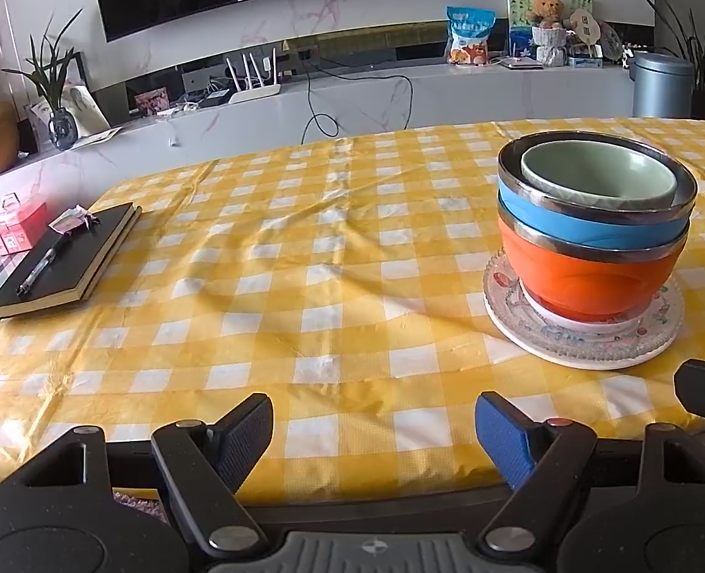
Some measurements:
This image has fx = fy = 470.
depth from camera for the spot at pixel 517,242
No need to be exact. 26 cm.
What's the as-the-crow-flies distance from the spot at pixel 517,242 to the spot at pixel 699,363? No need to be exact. 15 cm.
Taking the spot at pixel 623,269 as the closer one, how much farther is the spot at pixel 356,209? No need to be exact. 27 cm.
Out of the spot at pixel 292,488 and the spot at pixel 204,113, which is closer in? The spot at pixel 292,488.
